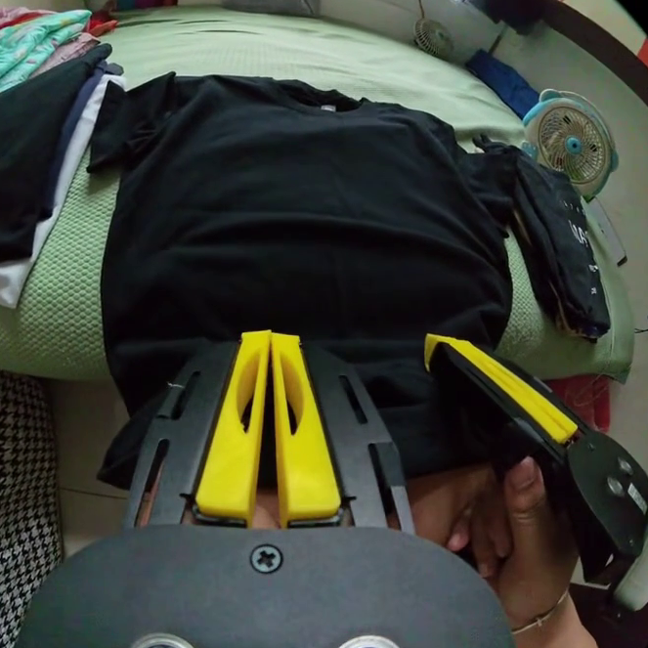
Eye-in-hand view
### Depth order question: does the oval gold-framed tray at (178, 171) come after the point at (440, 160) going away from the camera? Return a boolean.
not found

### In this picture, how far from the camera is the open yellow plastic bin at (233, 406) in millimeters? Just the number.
not visible

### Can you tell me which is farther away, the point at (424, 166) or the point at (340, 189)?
point at (424, 166)

